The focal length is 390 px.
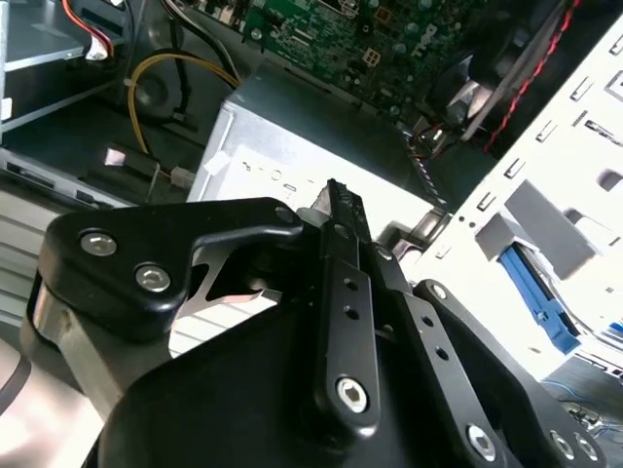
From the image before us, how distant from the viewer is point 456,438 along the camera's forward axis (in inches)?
2.50

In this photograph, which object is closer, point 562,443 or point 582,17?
point 562,443

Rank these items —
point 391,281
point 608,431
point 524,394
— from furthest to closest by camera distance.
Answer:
point 608,431 > point 391,281 > point 524,394

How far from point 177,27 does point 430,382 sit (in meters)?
0.336

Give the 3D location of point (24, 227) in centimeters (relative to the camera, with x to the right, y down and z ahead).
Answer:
(-17.2, -0.2, 22.9)

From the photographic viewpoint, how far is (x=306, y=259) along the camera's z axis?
11.3 centimetres

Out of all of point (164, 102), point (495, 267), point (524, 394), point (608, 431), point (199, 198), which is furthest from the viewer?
point (608, 431)

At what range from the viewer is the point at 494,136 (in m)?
0.198

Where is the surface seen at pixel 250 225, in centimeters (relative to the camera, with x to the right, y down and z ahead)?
(-1.6, -0.2, 10.2)

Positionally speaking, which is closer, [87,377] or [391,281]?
[87,377]

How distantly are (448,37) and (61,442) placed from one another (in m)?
0.539

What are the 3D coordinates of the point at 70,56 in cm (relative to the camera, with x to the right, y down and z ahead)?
(-15.8, -11.5, 25.0)

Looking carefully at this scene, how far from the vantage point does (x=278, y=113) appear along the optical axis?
221mm

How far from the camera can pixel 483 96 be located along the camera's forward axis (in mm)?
217

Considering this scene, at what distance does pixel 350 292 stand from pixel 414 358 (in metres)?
0.020

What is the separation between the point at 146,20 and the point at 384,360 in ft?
1.098

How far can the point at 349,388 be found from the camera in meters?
0.065

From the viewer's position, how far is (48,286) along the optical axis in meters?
0.073

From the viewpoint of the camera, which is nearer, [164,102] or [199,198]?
[199,198]

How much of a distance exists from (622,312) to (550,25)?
1.449 feet

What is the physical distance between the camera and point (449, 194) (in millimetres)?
244

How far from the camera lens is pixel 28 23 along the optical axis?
0.246 m

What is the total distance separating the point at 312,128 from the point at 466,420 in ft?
0.625
